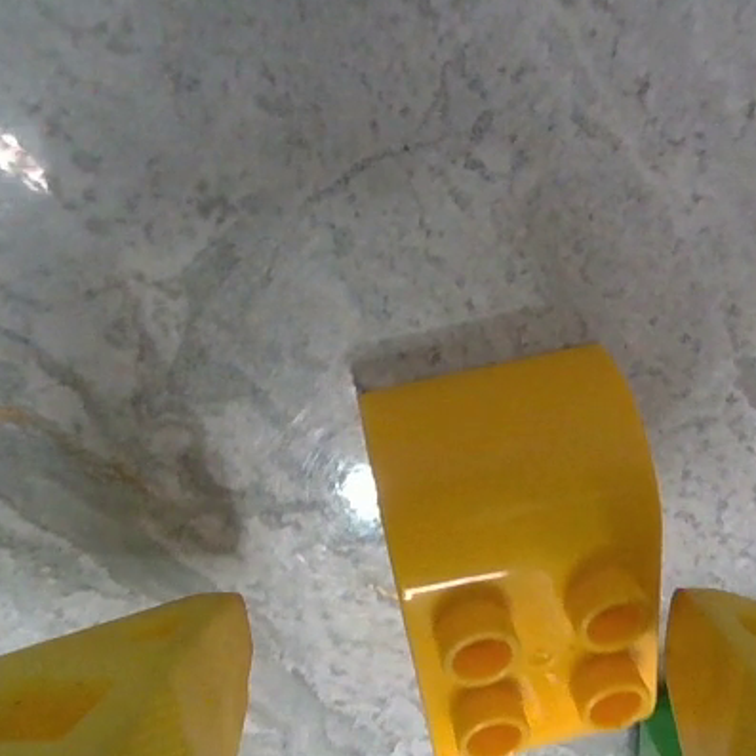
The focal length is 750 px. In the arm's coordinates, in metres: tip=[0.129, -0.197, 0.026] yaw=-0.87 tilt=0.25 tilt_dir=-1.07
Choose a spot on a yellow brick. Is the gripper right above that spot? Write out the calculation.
Yellow brick: pixel (515, 541)
Spot straight below the gripper: (454, 630)
Gap right in the picture: about 0.006 m
Gap up in the picture: about 0.018 m
Picture right, in the arm's axes = (cos(yaw), sin(yaw)) = (cos(-0.87), sin(-0.87)) = (0.645, -0.764)
Picture up, in the arm's axes = (-sin(yaw), cos(yaw)) = (0.764, 0.645)
Move = gap right * picture right + gap up * picture up = 0.006 * (0.645, -0.764) + 0.018 * (0.764, 0.645) = (0.018, 0.007) m
New position = tip + move = (0.129, -0.197) + (0.018, 0.007) = (0.147, -0.190) m
Length of the move = sqrt(0.018^2 + 0.007^2) = 0.019 m
Lined up (within 0.02 m)? 0.019 < 0.02, so yes
